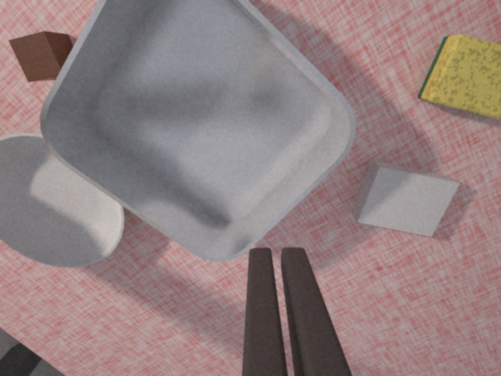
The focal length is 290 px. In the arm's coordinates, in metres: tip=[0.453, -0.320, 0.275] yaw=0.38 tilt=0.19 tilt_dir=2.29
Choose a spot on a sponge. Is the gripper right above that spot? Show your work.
Sponge: at (465, 76)
Spot straight below the gripper: (266, 118)
Error right in the image ≈ 0.173 m
Error up in the image ≈ 0.043 m
Image right, in the arm's axes = (cos(yaw), sin(yaw)) = (cos(0.38), sin(0.38)) = (0.929, 0.371)
Image up, in the arm's axes = (-sin(yaw), cos(yaw)) = (-0.371, 0.929)
Move = error right × image right + error up × image up = 0.173 × (0.929, 0.371) + 0.043 × (-0.371, 0.929) = (0.145, 0.104) m
Target = tip + move = (0.453, -0.320) + (0.145, 0.104) = (0.598, -0.216) m
Length of the move = √(0.145² + 0.104²) = 0.178 m
Lined up (within 0.02 m)? 0.178 ≥ 0.02, so no
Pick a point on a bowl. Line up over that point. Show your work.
Bowl: at (53, 207)
Spot straight below the gripper: (266, 118)
Error right in the image ≈ -0.253 m
Error up in the image ≈ -0.110 m
Image right, in the arm's axes = (cos(yaw), sin(yaw)) = (cos(0.38), sin(0.38)) = (0.929, 0.371)
Image up, in the arm's axes = (-sin(yaw), cos(yaw)) = (-0.371, 0.929)
Move = error right × image right + error up × image up = -0.253 × (0.929, 0.371) + (-0.110) × (-0.371, 0.929) = (-0.194, -0.196) m
Target = tip + move = (0.453, -0.320) + (-0.194, -0.196) = (0.259, -0.516) m
Length of the move = √((-0.194)² + (-0.196)²) = 0.276 m
Lined up to begin with (within 0.02 m)? 0.276 ≥ 0.02, so no
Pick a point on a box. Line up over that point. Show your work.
Box: at (403, 198)
Spot straight below the gripper: (266, 118)
Error right in the image ≈ 0.147 m
Error up in the image ≈ -0.078 m
Image right, in the arm's axes = (cos(yaw), sin(yaw)) = (cos(0.38), sin(0.38)) = (0.929, 0.371)
Image up, in the arm's axes = (-sin(yaw), cos(yaw)) = (-0.371, 0.929)
Move = error right × image right + error up × image up = 0.147 × (0.929, 0.371) + (-0.078) × (-0.371, 0.929) = (0.166, -0.018) m
Target = tip + move = (0.453, -0.320) + (0.166, -0.018) = (0.619, -0.338) m
Length of the move = √(0.166² + (-0.018)²) = 0.167 m
Lined up to begin with (within 0.02 m)? 0.167 ≥ 0.02, so no
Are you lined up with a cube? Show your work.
Cube: at (42, 54)
Spot straight below the gripper: (266, 118)
Error right in the image ≈ -0.197 m
Error up in the image ≈ 0.057 m
Image right, in the arm's axes = (cos(yaw), sin(yaw)) = (cos(0.38), sin(0.38)) = (0.929, 0.371)
Image up, in the arm's axes = (-sin(yaw), cos(yaw)) = (-0.371, 0.929)
Move = error right × image right + error up × image up = -0.197 × (0.929, 0.371) + 0.057 × (-0.371, 0.929) = (-0.204, -0.020) m
Target = tip + move = (0.453, -0.320) + (-0.204, -0.020) = (0.249, -0.340) m
Length of the move = √((-0.204)² + (-0.020)²) = 0.205 m
Lined up (within 0.02 m)? 0.205 ≥ 0.02, so no
